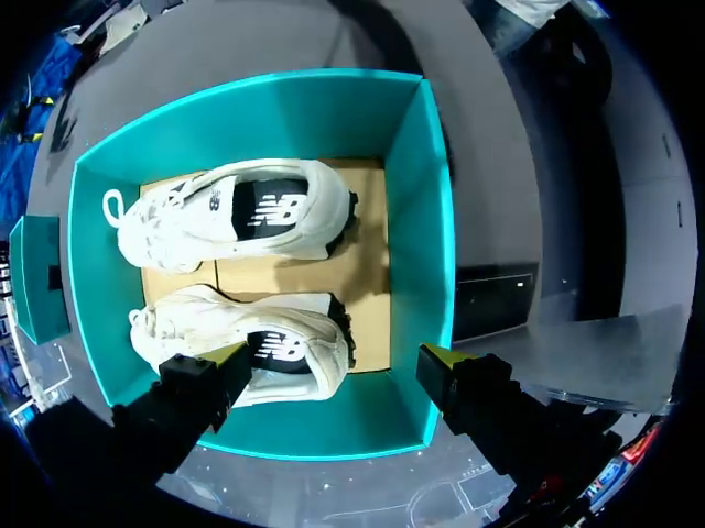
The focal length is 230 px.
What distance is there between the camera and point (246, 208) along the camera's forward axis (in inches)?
8.26

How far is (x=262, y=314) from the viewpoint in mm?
186

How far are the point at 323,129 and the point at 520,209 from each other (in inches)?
12.33

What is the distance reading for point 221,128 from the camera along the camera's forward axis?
0.162 meters

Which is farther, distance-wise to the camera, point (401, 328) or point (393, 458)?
point (393, 458)

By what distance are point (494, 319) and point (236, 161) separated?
0.413 m

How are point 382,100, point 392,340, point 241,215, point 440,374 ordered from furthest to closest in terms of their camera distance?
1. point 392,340
2. point 241,215
3. point 382,100
4. point 440,374

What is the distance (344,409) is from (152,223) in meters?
0.269

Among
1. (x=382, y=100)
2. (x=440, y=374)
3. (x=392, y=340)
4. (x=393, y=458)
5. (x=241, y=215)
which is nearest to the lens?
(x=440, y=374)

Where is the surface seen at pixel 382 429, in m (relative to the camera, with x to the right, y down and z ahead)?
(0.035, 0.154, 0.174)

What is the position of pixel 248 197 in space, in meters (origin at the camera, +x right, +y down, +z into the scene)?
(-0.094, -0.065, 0.209)

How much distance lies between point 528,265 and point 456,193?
179 mm

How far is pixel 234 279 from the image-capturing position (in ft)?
0.856

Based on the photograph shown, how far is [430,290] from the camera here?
0.527ft

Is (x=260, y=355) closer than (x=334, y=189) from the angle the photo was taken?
No

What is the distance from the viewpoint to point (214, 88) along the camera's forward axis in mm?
114

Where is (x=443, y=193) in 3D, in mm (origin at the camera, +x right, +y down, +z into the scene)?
(62, -44, 132)

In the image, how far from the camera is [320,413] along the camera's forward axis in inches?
7.97

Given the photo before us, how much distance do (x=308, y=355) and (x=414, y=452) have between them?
0.351 m

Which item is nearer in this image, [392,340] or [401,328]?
[401,328]

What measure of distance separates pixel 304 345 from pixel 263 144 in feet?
0.638

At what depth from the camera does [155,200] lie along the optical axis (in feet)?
0.562

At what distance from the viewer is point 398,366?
0.785ft
